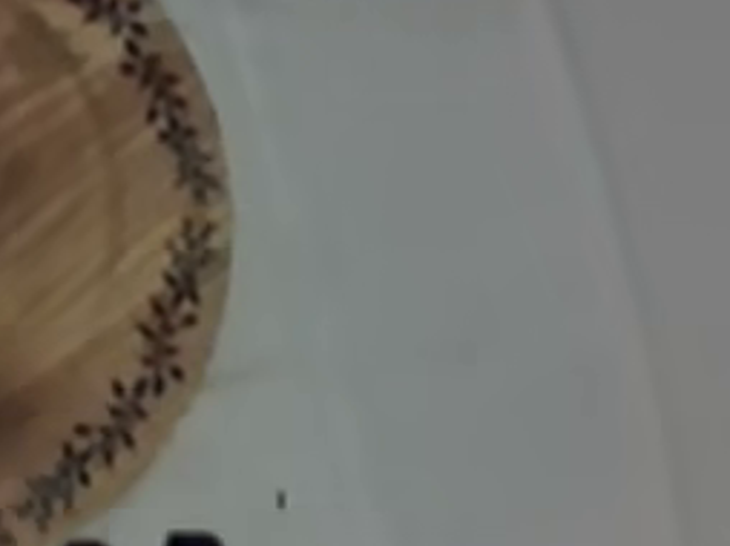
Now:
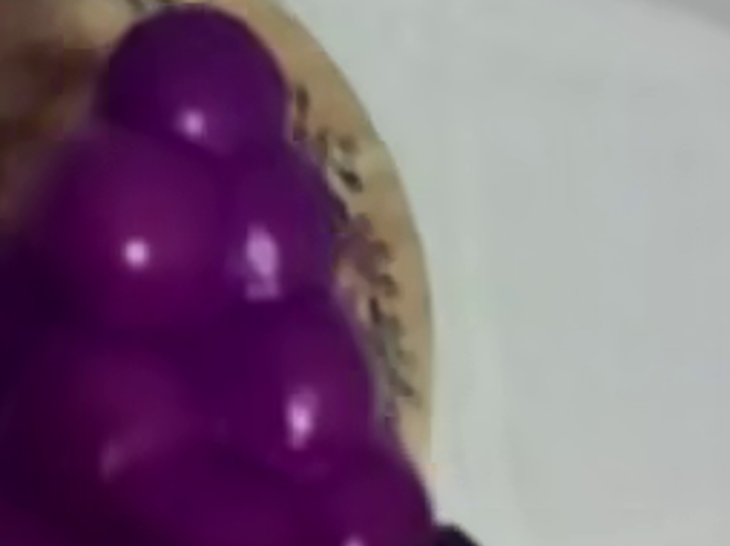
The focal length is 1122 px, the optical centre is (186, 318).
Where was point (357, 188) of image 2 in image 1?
[143, 33]
